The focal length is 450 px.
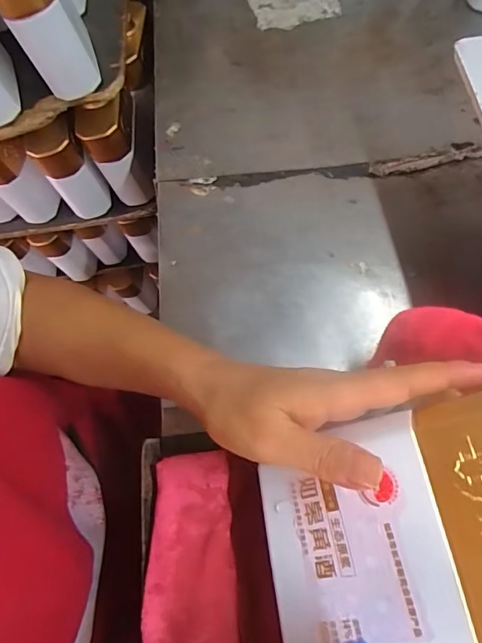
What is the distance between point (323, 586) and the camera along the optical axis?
0.720 feet

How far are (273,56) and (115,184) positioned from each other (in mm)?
258

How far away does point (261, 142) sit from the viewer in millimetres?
452

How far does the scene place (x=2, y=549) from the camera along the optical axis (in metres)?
0.23

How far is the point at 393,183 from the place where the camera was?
418mm

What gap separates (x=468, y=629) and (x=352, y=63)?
0.51 meters

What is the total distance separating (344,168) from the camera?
430 millimetres

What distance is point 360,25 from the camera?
1.642 feet

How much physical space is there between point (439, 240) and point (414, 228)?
0.02 metres

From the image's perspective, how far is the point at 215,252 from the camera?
0.40m

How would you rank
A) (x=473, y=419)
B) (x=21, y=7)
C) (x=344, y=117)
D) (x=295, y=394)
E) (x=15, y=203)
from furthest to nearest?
(x=15, y=203)
(x=344, y=117)
(x=21, y=7)
(x=295, y=394)
(x=473, y=419)

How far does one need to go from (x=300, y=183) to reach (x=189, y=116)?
145mm

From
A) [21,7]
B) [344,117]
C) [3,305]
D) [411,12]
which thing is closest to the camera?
[3,305]

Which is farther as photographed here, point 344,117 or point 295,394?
point 344,117

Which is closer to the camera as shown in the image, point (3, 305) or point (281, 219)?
point (3, 305)

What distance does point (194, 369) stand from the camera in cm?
26.6

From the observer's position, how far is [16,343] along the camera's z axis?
347mm

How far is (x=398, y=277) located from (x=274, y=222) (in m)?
0.12

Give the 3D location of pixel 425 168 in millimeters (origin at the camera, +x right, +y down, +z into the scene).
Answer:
(180, -150, 418)

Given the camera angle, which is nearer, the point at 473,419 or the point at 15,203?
the point at 473,419

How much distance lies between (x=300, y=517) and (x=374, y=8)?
56.4cm

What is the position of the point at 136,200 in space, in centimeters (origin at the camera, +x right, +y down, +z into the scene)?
(-14.5, -17.3, 61.9)

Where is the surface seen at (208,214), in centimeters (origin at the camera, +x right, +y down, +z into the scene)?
(-3.0, -10.3, 41.9)
